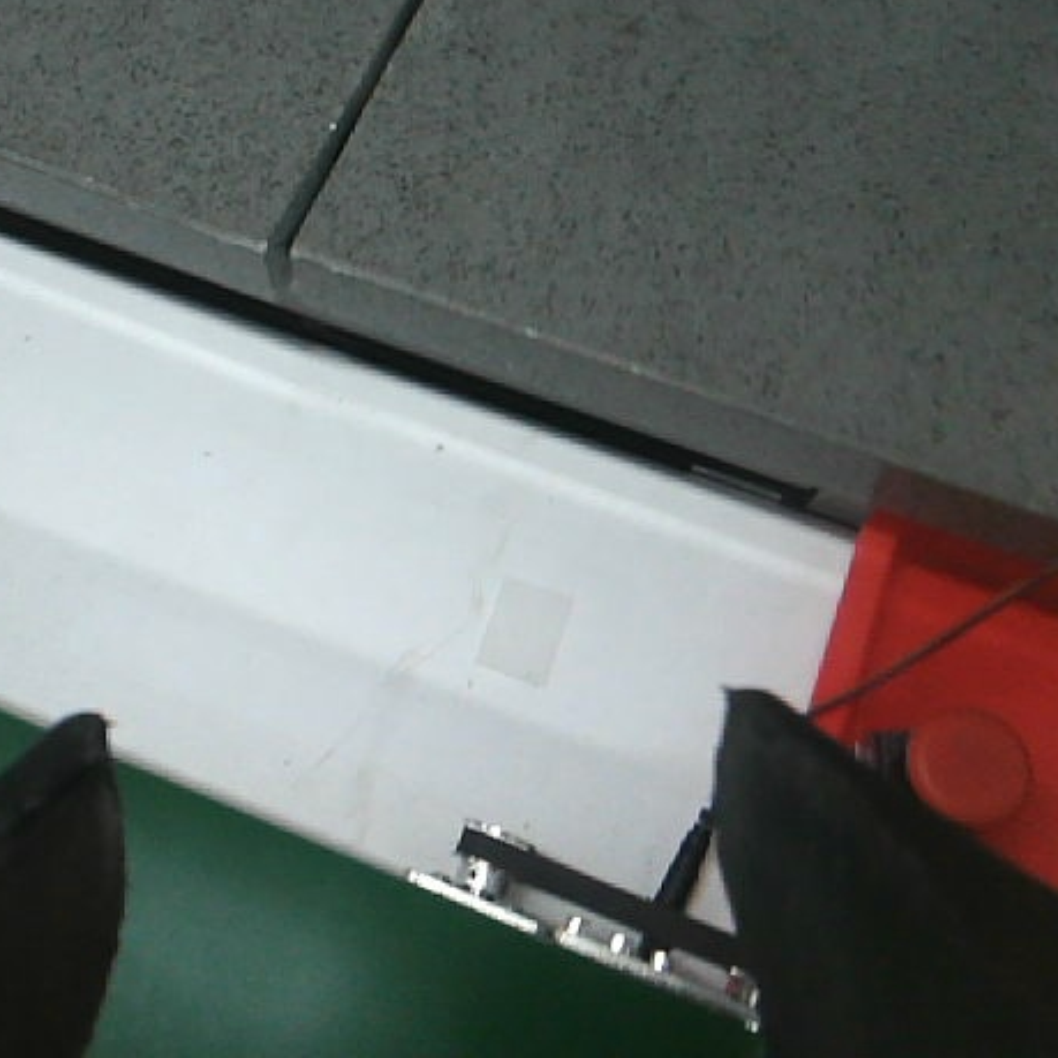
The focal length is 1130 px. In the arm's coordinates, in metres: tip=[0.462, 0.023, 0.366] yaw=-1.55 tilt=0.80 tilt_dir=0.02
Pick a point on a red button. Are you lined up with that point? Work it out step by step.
Red button: pixel (969, 766)
Going straight down, the gripper lands at: (443, 942)
Gap right in the picture: about 0.169 m
Gap up in the picture: about 0.048 m
Picture right, in the arm's axes = (cos(yaw), sin(yaw)) = (cos(-1.55), sin(-1.55)) = (0.021, -1.000)
Picture up, in the arm's axes = (-sin(yaw), cos(yaw)) = (1.000, 0.021)
Move = gap right * picture right + gap up * picture up = 0.169 * (0.021, -1.000) + 0.048 * (1.000, 0.021) = (0.052, -0.168) m
Target = tip + move = (0.462, 0.023) + (0.052, -0.168) = (0.514, -0.145) m
Length of the move = sqrt(0.052^2 + (-0.168)^2) = 0.176 m
Lined up (within 0.02 m)? 0.176 >= 0.02, so no
